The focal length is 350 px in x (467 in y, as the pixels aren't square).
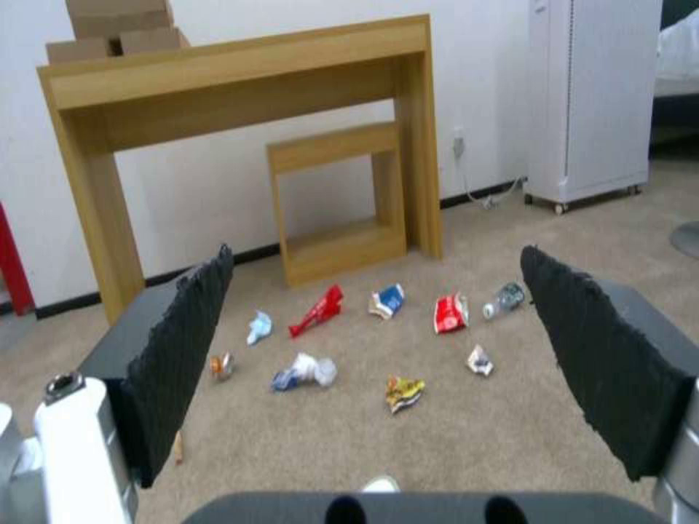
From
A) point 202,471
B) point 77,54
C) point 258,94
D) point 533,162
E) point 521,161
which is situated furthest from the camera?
point 521,161

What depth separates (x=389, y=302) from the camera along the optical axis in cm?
123.9

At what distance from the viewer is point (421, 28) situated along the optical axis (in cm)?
138.7

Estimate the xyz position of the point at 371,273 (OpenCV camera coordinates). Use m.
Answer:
(0.092, 0.046, 1.566)

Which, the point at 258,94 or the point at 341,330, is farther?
the point at 258,94

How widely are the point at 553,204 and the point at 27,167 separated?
8.776ft

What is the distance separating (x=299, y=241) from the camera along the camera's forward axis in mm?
1820

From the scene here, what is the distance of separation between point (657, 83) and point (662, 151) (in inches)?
20.00

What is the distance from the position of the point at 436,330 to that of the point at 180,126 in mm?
1268

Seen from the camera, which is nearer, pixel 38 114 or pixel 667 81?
pixel 38 114

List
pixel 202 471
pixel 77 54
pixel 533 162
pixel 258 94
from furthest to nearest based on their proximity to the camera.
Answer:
pixel 533 162
pixel 258 94
pixel 77 54
pixel 202 471

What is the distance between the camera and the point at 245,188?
191.3 cm

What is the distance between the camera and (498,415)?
0.785 metres

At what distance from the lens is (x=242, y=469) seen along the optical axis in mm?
775

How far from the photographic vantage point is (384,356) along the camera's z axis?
103.9cm

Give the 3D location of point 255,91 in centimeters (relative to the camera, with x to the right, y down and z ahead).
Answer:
(-43.3, -57.0, 157.3)

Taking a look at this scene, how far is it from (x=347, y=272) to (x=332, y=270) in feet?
0.236

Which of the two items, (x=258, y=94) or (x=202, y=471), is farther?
(x=258, y=94)

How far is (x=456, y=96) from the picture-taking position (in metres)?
2.132

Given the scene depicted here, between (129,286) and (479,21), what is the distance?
213.4 centimetres

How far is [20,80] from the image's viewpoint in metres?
1.567

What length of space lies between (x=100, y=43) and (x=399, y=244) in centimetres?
127.9

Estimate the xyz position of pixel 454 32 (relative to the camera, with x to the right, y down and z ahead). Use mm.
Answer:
(611, -1004, 2048)
